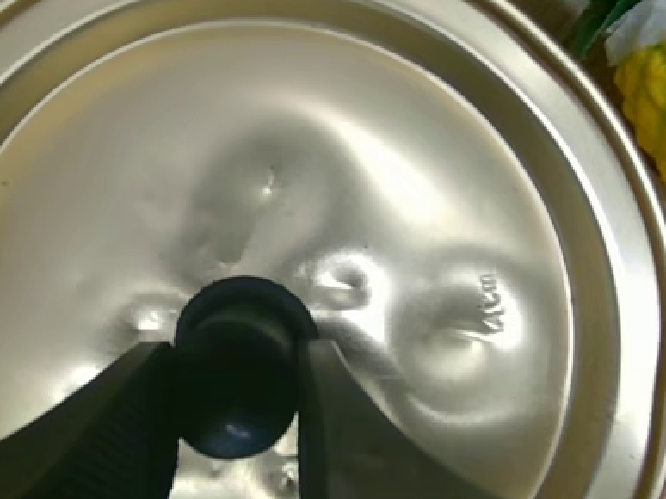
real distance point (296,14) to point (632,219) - 78 mm
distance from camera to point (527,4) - 216 mm
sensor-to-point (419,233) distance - 141 mm
